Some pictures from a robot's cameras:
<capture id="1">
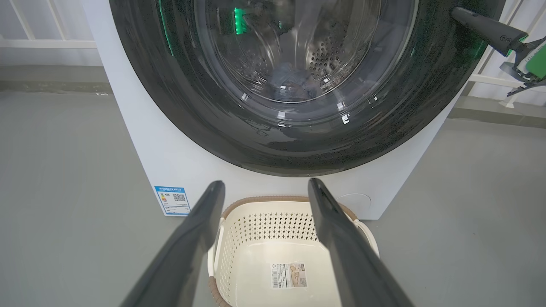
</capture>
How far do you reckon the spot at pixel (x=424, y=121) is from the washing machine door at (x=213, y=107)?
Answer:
31.5 centimetres.
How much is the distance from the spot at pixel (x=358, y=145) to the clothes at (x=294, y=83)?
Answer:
14.3 centimetres.
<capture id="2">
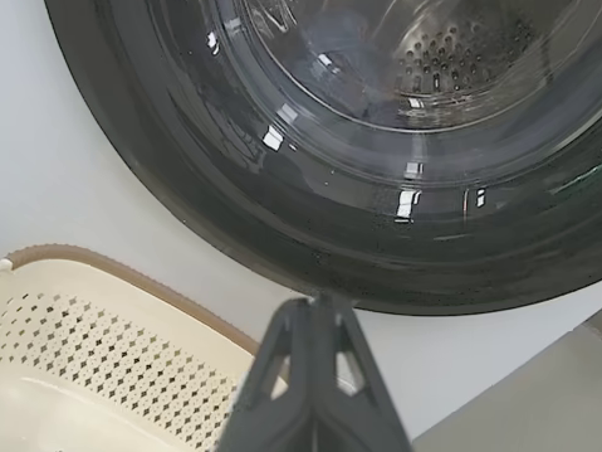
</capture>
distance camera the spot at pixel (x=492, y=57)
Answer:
39.2 centimetres.
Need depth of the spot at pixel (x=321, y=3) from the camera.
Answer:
39.3 centimetres.
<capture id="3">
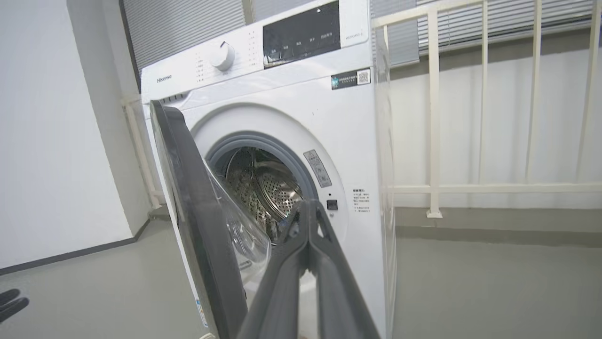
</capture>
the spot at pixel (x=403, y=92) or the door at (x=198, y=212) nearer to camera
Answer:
The door at (x=198, y=212).
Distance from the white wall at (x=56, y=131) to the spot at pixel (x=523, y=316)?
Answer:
222.6 centimetres.
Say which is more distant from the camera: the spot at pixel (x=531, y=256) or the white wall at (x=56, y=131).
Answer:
The white wall at (x=56, y=131).
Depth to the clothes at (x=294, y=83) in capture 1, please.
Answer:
33.1 centimetres.
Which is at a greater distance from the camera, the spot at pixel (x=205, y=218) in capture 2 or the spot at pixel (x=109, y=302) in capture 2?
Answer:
The spot at pixel (x=109, y=302) in capture 2.
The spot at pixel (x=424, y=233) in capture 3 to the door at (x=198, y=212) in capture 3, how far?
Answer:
107.2 centimetres.
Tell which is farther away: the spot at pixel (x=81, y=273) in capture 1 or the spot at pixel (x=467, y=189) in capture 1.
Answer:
The spot at pixel (x=467, y=189) in capture 1.
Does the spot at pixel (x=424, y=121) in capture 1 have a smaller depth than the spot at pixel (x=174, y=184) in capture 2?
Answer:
Yes.
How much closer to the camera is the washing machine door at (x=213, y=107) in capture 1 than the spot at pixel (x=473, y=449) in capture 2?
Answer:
50.2 centimetres.
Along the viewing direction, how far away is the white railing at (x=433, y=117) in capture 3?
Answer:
92.7 centimetres.
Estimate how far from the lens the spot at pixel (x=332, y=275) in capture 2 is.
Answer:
43.3 centimetres.
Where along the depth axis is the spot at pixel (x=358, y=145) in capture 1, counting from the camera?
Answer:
33.3 centimetres.
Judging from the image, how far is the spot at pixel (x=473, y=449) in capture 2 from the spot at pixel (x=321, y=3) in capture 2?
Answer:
64.3 centimetres.
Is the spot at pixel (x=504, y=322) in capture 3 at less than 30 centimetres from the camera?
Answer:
No.
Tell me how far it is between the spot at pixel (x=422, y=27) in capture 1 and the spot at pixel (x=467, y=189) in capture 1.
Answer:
70.4 centimetres.
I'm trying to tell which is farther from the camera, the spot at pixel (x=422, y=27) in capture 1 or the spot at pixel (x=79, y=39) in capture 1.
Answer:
The spot at pixel (x=79, y=39) in capture 1.
